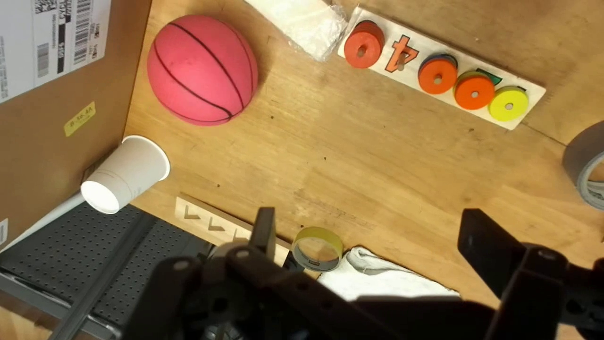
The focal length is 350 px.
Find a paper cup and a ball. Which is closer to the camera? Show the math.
Paper cup: pixel (125, 174), depth ≈ 51.0 cm
Ball: pixel (202, 71), depth ≈ 36.6 cm
Compare the depths: 36.6 < 51.0
Closer: ball
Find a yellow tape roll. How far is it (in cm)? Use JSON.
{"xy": [317, 231], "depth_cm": 57.0}
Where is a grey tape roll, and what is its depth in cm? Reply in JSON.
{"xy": [578, 148], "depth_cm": 37.5}
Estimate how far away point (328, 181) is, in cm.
51.6
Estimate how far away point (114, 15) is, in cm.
37.2
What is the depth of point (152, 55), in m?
0.38
